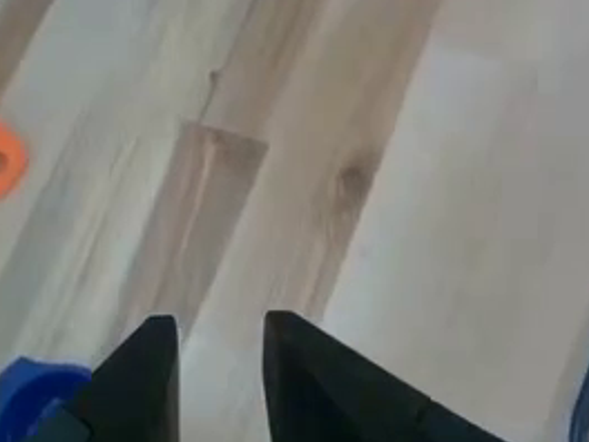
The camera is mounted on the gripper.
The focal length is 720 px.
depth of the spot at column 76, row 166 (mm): 305
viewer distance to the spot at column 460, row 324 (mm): 263
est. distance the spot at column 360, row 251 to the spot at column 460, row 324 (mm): 43
